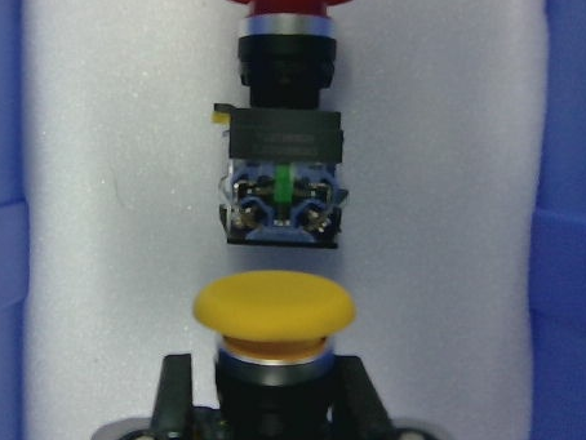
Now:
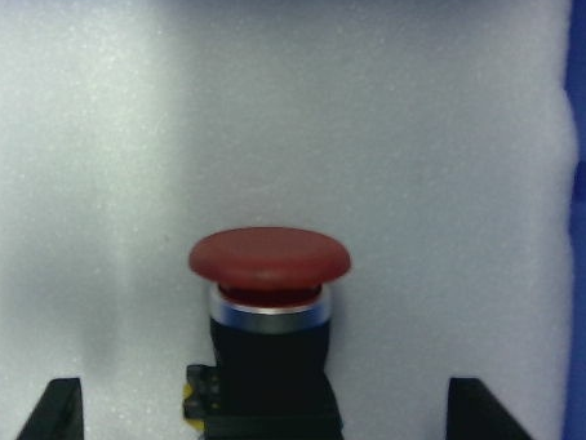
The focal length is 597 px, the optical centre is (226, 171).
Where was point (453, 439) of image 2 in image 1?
on the gripper
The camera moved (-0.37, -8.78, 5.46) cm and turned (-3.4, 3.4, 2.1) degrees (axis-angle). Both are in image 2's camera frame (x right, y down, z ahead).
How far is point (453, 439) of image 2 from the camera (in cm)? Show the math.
In image 1: it moves with the camera, so can't triangulate
Estimated depth ~ 14.3 cm
